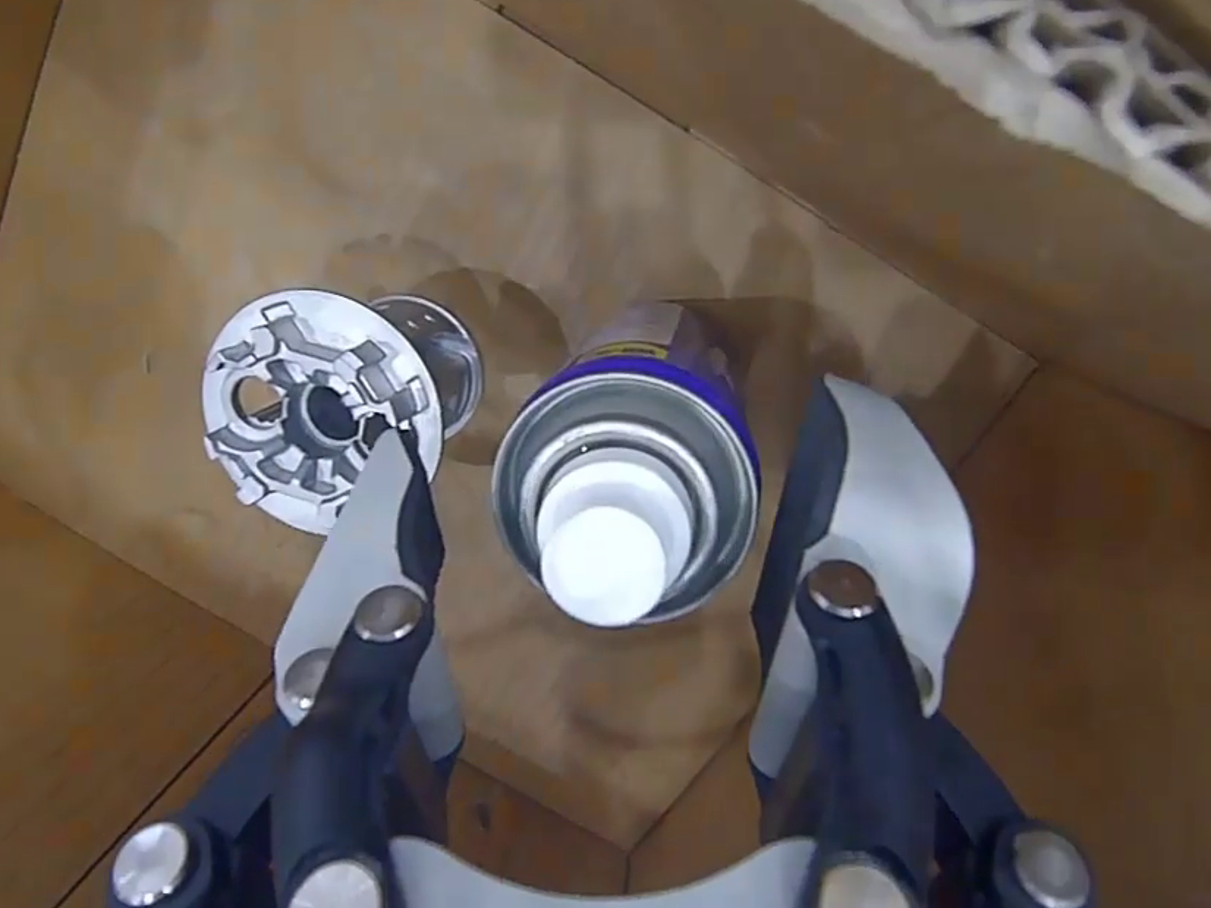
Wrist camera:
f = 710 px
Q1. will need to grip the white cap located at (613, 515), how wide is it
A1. I'd say 2.0 centimetres.

